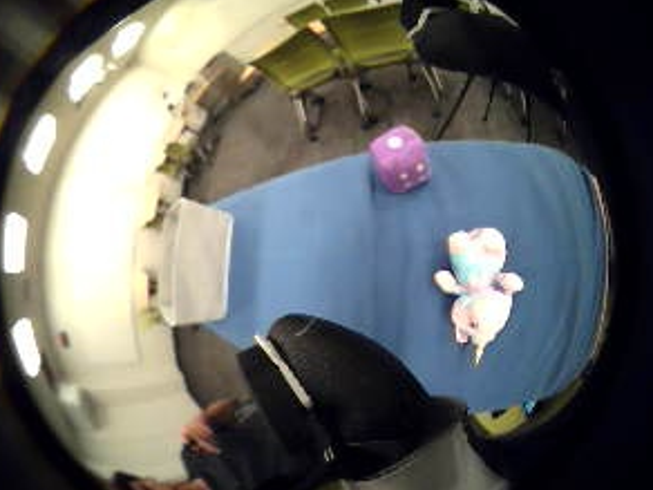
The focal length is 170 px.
> Quick one: how much further out is the spot at pixel 235,101 than the spot at pixel 399,249, in meters? Digits only.
1.996
> Quick one: how much further out is the spot at pixel 387,99 than the spot at pixel 363,213, in meters? Digits only.
0.759
> Quick one: how much further out is the spot at pixel 224,287 than the spot at pixel 376,251, in meters? Digits only.
0.147
> Tell me if the spot at pixel 303,162 is nearer to the camera than 0.6 m. (Y/N)
N.
